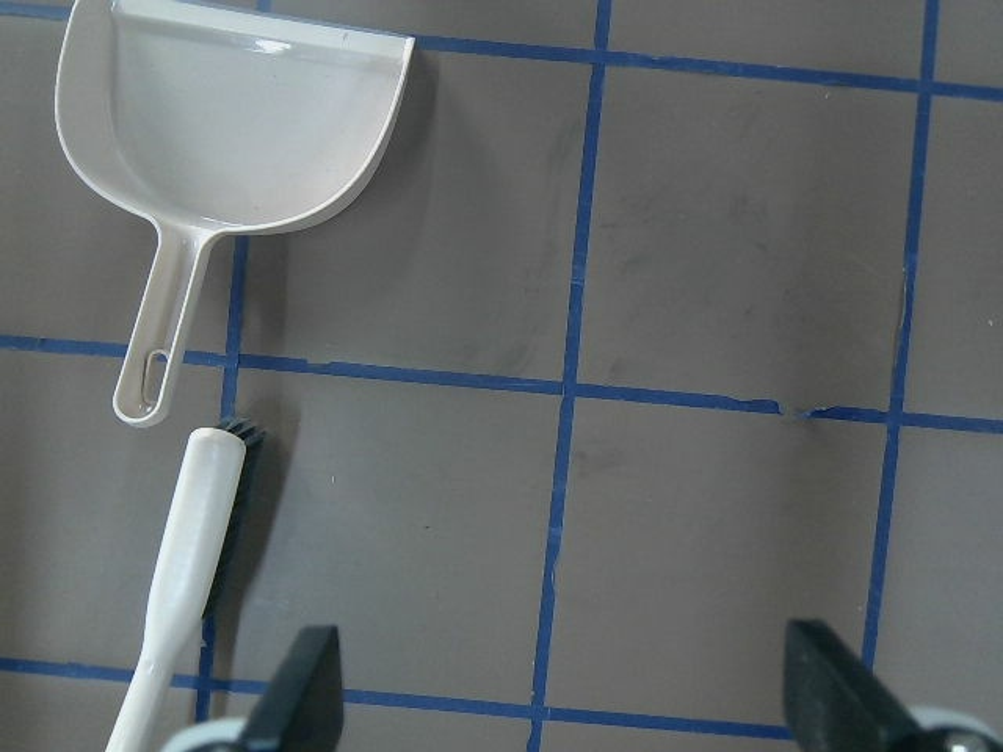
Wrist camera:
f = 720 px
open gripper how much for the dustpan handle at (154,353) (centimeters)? about 3.4 cm
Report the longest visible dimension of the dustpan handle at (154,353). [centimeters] about 12.7 cm
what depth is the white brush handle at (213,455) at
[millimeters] about 466 mm
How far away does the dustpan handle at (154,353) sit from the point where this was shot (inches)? about 18.1 in
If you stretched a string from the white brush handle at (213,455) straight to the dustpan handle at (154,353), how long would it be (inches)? about 2.9 in
